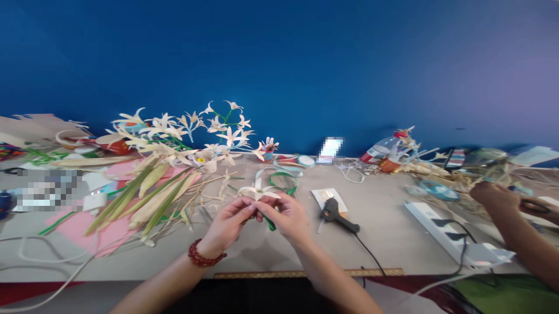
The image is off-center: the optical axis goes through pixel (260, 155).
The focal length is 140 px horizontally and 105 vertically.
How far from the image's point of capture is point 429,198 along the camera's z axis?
1.665 feet

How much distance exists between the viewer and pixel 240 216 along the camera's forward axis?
0.810 feet

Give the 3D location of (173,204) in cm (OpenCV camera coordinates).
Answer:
(-25.4, 18.9, 39.8)

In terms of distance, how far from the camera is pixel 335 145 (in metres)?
0.538

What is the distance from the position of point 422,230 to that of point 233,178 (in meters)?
0.616

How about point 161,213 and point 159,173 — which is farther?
point 159,173

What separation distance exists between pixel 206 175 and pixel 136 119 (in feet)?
0.992

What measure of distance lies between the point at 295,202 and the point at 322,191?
10.65 inches

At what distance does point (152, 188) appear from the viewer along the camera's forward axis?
1.389 ft

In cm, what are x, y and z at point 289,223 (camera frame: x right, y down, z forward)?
(4.9, 15.2, 22.8)

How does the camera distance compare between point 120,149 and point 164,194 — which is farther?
point 120,149

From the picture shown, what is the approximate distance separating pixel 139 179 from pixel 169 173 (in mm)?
84

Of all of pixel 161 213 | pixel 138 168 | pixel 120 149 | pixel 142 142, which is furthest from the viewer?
pixel 120 149

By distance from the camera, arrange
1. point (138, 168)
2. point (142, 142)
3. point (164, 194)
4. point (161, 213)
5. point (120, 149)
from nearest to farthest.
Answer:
point (142, 142)
point (161, 213)
point (164, 194)
point (138, 168)
point (120, 149)

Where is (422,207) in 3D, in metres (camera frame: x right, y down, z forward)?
(0.539, 0.229, 0.453)

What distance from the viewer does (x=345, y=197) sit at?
19.13 inches

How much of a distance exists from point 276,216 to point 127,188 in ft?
1.475

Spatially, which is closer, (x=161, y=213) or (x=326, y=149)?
(x=161, y=213)

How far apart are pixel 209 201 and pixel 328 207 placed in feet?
1.194

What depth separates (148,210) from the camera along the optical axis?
34.7 cm

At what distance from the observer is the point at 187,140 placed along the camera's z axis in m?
0.441

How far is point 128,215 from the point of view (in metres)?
0.356

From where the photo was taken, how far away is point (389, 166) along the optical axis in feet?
1.884
